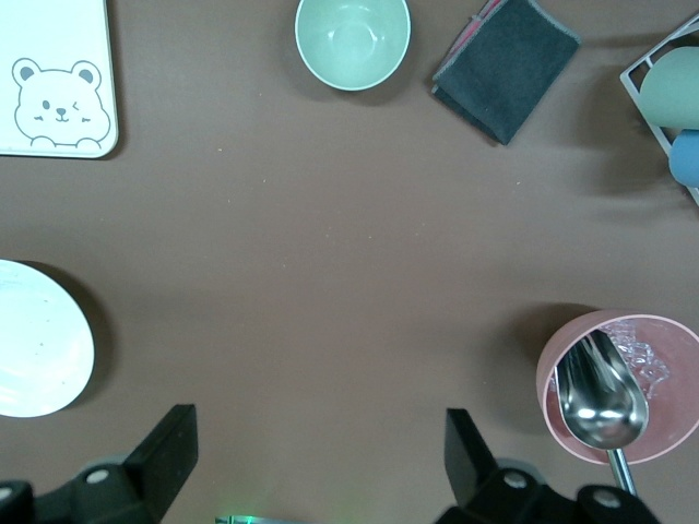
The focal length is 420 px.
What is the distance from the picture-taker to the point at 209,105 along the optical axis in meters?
0.510

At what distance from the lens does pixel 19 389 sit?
0.586 m

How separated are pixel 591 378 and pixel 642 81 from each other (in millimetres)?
366

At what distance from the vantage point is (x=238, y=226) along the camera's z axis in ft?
1.792

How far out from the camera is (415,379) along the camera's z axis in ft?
1.961

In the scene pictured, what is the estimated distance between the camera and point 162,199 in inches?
21.18

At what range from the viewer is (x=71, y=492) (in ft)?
0.329

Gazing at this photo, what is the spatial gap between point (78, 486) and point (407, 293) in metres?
0.486

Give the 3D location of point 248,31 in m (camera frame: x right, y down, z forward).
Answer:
(-0.121, -0.272, 0.490)

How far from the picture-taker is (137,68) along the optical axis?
50.0 centimetres

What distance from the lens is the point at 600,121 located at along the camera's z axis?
20.12 inches

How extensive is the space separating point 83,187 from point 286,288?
289 millimetres

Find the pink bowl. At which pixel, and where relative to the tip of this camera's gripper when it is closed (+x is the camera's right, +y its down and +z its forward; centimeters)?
[673,424], offset (41.8, 14.4, 36.7)

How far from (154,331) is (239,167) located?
25.8cm

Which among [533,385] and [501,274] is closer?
[501,274]

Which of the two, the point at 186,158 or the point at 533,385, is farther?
the point at 533,385

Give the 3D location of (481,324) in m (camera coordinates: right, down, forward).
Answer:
(0.176, 0.084, 0.577)

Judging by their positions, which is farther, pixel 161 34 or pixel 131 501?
pixel 161 34
